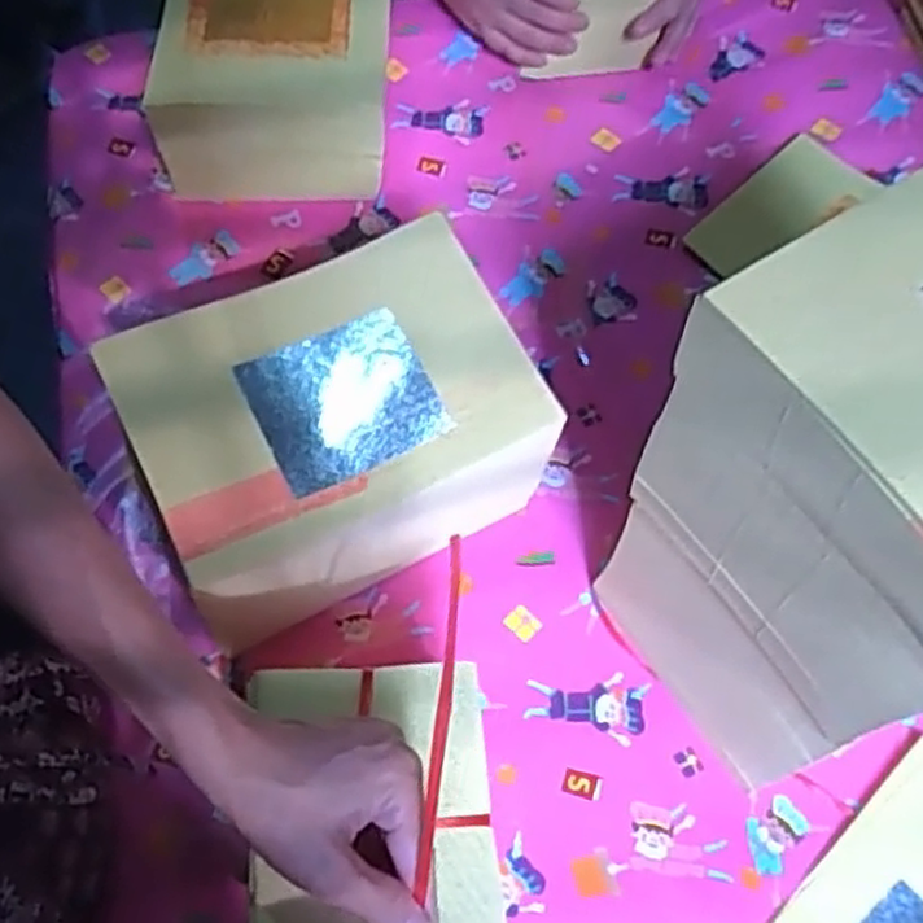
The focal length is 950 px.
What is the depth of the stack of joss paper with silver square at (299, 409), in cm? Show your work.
Endpoints: (153, 506), (512, 327)
Real span ≈ 25.6 cm
Span in the image = √((512 - 153)² + (506 - 327)²) = 401 px
Distance = focal length · real span / span in the image = 950 · 25.6 / 401 = 60.6 cm
